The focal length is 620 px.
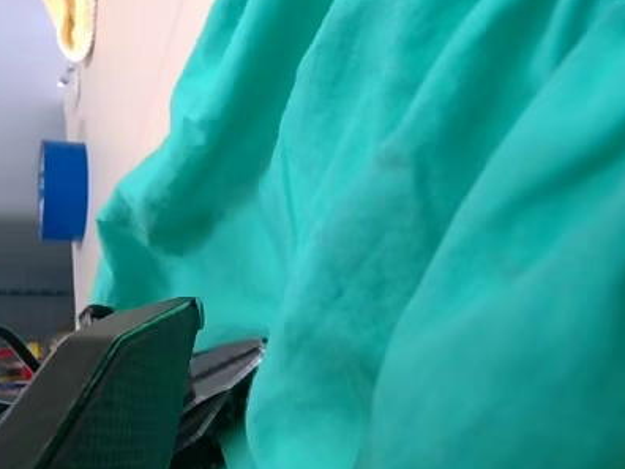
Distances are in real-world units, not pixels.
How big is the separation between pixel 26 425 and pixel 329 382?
59 millimetres

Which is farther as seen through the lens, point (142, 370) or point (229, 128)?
point (229, 128)

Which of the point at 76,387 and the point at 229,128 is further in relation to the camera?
the point at 229,128

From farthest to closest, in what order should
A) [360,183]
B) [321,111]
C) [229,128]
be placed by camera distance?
[229,128] → [321,111] → [360,183]

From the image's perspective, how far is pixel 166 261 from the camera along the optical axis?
0.827 ft

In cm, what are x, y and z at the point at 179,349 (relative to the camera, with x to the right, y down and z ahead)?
(-2.0, 1.7, 9.5)

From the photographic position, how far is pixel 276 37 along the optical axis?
16.6cm

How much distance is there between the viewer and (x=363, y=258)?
97mm

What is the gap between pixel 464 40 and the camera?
79 millimetres

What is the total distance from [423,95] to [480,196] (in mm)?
20

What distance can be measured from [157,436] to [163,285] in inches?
6.90

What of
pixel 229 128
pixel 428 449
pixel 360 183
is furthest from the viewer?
pixel 229 128

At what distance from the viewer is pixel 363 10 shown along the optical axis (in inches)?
4.42

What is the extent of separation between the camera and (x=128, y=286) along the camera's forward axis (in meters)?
0.265

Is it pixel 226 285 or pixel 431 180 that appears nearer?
pixel 431 180

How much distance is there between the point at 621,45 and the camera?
6.3 centimetres

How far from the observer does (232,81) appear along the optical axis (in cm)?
17.8

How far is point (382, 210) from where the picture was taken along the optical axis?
9.0cm

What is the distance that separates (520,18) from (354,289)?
0.048m

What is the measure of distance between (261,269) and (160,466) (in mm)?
118

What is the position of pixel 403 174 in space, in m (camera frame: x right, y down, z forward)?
(0.013, -0.008, 0.085)

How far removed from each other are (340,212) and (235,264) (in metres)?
0.121

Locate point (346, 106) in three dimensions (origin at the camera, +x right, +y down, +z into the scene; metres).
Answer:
(0.007, -0.025, 0.121)
